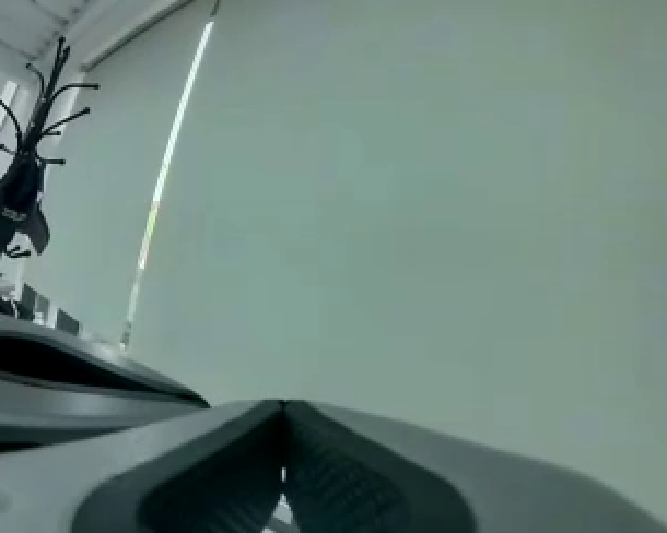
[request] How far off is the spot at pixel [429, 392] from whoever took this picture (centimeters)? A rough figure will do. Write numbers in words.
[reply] Seventy centimetres
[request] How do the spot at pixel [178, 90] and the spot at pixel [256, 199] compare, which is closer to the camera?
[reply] The spot at pixel [256, 199]
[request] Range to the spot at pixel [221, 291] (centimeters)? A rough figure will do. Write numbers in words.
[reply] Ninety-eight centimetres
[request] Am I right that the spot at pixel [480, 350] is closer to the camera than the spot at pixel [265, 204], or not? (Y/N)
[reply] Y
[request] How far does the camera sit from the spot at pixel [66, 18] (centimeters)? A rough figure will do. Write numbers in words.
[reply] One hundred eighty-two centimetres
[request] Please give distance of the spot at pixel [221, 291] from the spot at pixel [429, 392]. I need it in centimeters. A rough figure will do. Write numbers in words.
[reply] Sixty-five centimetres
